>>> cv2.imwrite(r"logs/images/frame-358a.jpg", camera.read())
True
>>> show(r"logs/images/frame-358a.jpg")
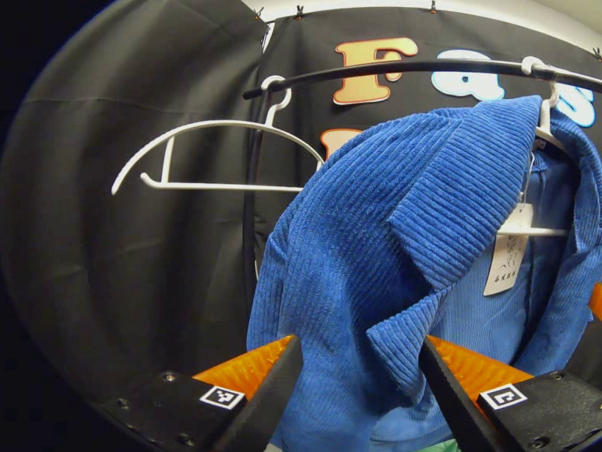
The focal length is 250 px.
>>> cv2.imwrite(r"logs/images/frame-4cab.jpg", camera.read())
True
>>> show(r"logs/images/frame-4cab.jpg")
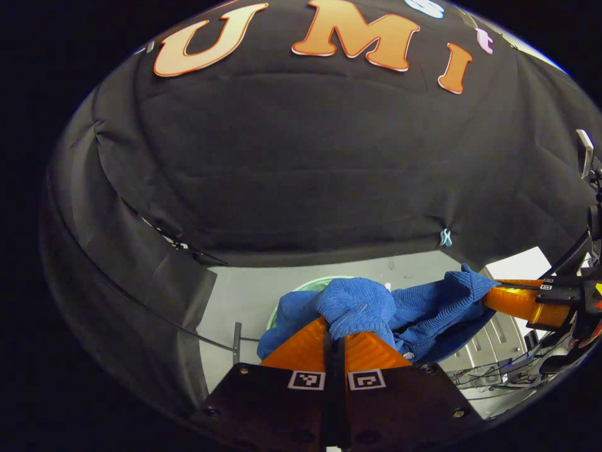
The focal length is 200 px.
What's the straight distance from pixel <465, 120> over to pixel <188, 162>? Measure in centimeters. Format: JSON {"result_cm": 103.1}
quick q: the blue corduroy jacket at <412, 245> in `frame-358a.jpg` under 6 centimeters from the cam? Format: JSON {"result": false}
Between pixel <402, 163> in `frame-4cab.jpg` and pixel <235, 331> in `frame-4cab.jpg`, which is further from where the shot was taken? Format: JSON {"result": "pixel <235, 331> in `frame-4cab.jpg`"}
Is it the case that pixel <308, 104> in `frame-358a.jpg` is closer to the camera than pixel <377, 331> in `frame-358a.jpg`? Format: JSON {"result": false}
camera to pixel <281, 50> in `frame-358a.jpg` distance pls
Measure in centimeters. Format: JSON {"result_cm": 74.8}
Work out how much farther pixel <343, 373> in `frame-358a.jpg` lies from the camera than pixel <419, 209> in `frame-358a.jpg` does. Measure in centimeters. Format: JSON {"result_cm": 2.8}
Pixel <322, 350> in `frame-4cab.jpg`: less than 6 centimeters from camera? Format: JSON {"result": false}
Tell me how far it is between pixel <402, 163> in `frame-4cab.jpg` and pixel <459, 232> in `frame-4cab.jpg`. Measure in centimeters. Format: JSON {"result_cm": 76.9}
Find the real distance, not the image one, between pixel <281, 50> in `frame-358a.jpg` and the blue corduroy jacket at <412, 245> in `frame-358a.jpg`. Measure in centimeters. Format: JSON {"result_cm": 102.6}
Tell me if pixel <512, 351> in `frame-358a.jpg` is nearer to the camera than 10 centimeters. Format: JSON {"result": false}
